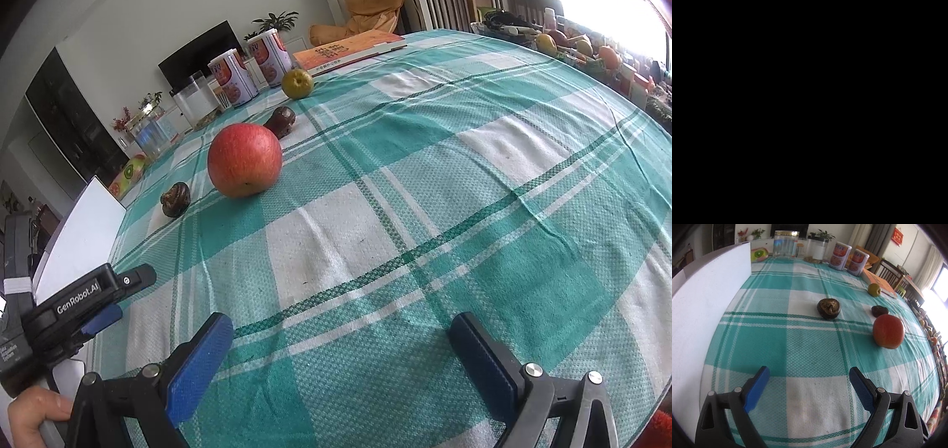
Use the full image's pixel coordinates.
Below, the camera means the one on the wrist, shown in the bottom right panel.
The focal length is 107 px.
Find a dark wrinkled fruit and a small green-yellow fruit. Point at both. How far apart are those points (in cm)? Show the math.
Dark wrinkled fruit: pixel (828, 308), depth: about 16.5 cm
Small green-yellow fruit: pixel (874, 290), depth: about 26.9 cm
Difference across the image: about 20.8 cm
Depth difference = 26.9 - 16.5 = 10.4 cm
Straight-line distance = sqrt(difference across the image^2 + depth difference^2) = sqrt(20.8^2 + 10.4^2) = 23.3 cm
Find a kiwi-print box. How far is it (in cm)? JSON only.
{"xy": [759, 254], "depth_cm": 25.9}
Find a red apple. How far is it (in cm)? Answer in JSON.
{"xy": [888, 332], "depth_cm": 13.7}
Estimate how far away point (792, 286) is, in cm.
21.5
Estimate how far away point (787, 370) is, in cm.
12.0
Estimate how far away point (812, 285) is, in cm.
23.3
